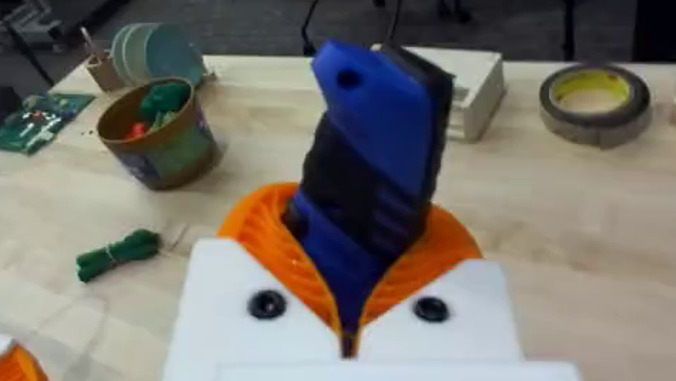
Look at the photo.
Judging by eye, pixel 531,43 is 222.8 cm from the camera.
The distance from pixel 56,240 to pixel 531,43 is 206.9 cm.
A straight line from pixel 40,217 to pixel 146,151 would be 22.6 cm long.
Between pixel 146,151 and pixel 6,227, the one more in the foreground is pixel 146,151.
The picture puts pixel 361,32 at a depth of 269.4 cm.
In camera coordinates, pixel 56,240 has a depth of 70.4 cm.
